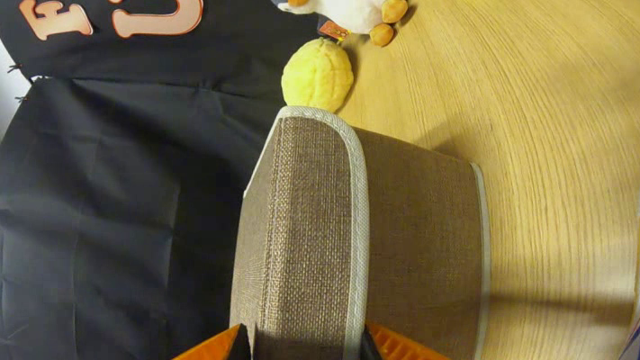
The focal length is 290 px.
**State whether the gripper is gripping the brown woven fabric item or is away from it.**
The gripper's fingers are on either side of the fabric item's edge.

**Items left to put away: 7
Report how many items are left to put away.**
7 items

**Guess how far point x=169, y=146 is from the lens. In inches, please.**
Approx. 38.8 inches.

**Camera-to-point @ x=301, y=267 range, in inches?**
Approx. 5.0 inches.

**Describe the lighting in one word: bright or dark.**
Bright

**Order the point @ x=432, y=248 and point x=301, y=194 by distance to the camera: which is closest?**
Point x=301, y=194.

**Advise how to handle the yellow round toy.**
Grip it gently around its sides.

